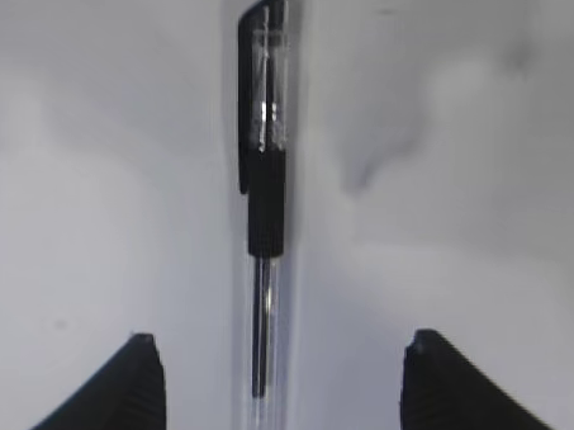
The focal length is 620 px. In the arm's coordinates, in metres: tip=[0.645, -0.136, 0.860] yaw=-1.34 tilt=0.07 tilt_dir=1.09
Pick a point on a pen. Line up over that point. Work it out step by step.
Pen: pixel (262, 27)
Where the gripper would land: (288, 235)
Offset right in the image ~ -0.007 m
Offset up in the image ~ 0.055 m
Image right, in the arm's axes = (cos(yaw), sin(yaw)) = (cos(-1.34), sin(-1.34)) = (0.229, -0.973)
Image up, in the arm's axes = (-sin(yaw), cos(yaw)) = (0.973, 0.229)
Move = offset right * image right + offset up * image up = -0.007 * (0.229, -0.973) + 0.055 * (0.973, 0.229) = (0.052, 0.019) m
Target = tip + move = (0.645, -0.136) + (0.052, 0.019) = (0.697, -0.117) m
Length of the move = sqrt(0.052**2 + 0.019**2) = 0.055 m
Lined up already (within 0.02 m)? 0.055 >= 0.02, so no
